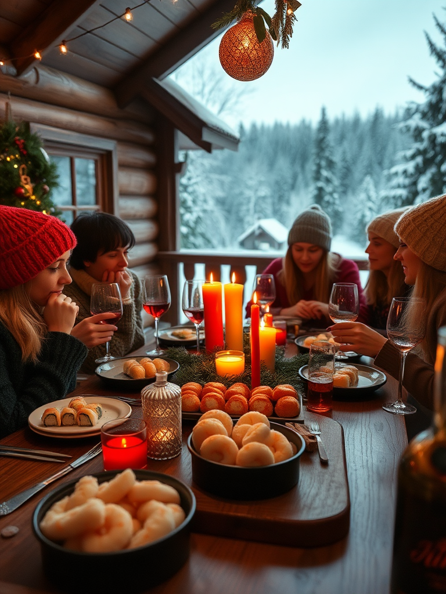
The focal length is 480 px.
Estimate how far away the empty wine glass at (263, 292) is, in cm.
220.3
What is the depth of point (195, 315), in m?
1.70
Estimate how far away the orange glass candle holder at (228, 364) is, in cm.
141.1
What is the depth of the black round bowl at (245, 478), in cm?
84.8
